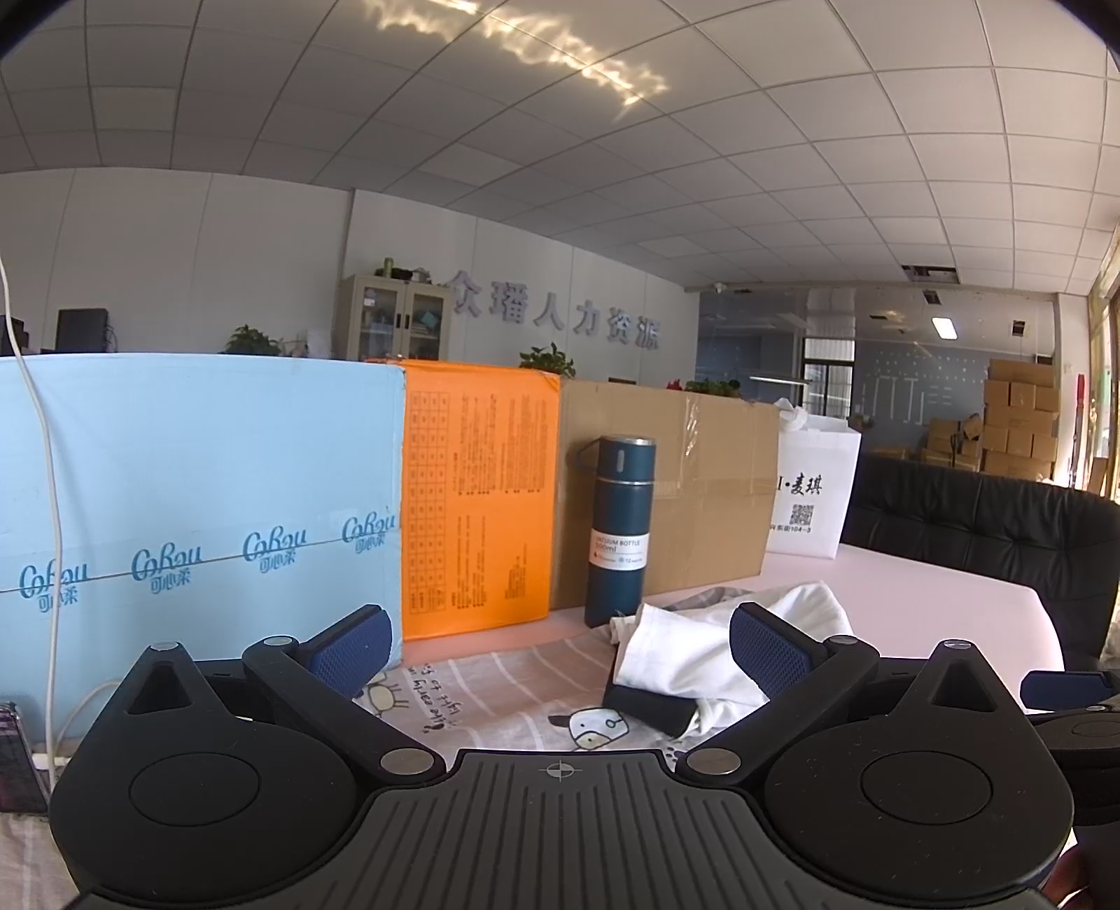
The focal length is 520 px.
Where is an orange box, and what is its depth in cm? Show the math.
Position in the image: (477, 505)
Edge pixels: (478, 366), (483, 629)
Size in the image = √((483 - 478)² + (629 - 366)²) = 263 px
Real size ≈ 28.8 cm
Distance from the camera = focal length × real size / size in the image = 520 × 28.8 / 263 = 56.9 cm
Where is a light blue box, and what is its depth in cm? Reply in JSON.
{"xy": [190, 519], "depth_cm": 28.7}
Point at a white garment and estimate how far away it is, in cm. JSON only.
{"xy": [694, 652], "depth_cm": 44.3}
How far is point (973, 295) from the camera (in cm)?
379.7
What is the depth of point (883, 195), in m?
2.69
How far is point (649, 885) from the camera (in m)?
0.04
